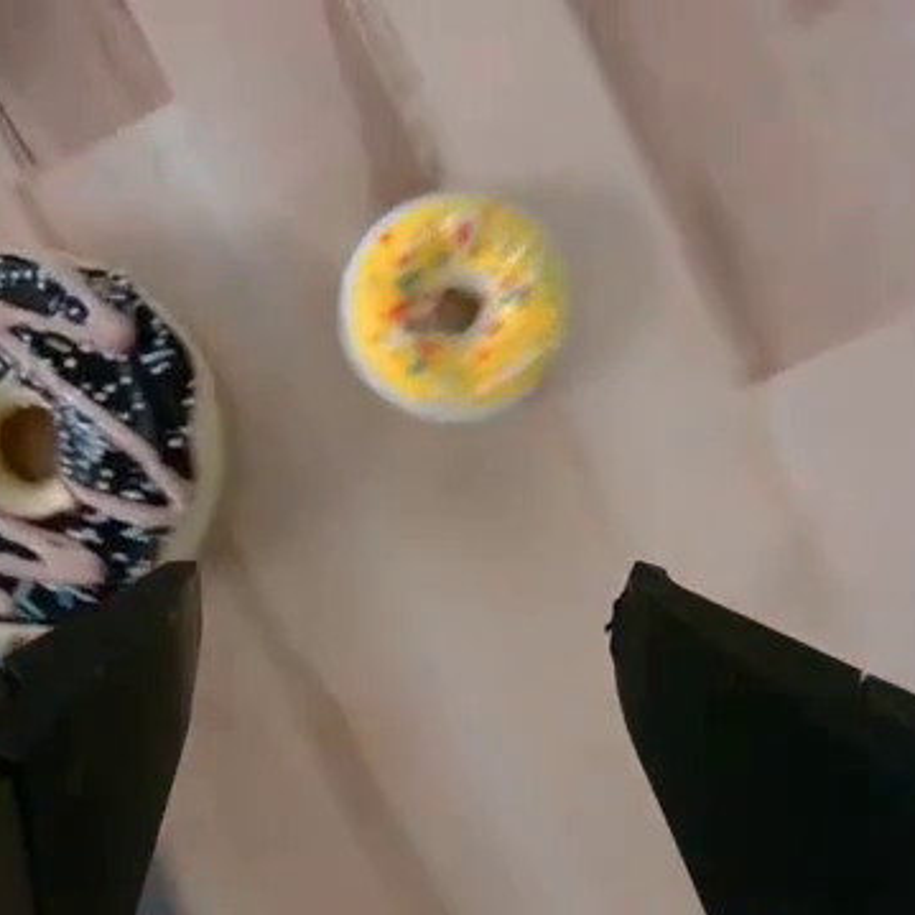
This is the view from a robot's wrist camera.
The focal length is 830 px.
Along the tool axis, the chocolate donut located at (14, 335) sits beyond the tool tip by 6.4cm.
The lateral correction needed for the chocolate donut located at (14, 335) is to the left.
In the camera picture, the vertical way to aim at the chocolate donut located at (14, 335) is up.
